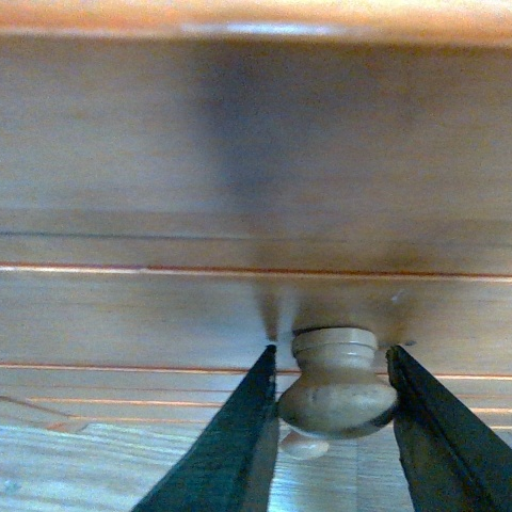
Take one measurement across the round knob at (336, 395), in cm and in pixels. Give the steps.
Real size ≈ 2.1 cm
Opposite edges: (333, 329), (339, 438)
Size in pixels = √((339 − 333)² + (438 − 329)²) = 109 px
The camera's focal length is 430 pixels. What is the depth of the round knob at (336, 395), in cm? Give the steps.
Depth = focal length × real size / size in pixels = 430 × 2.1 / 109 = 8.3 cm
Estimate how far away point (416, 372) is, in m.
0.082
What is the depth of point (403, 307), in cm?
7.8
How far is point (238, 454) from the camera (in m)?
0.065
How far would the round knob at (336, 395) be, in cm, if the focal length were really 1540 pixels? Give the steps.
Depth = focal length × real size / size in pixels = 1540 × 2.1 / 109 = 29.7 cm
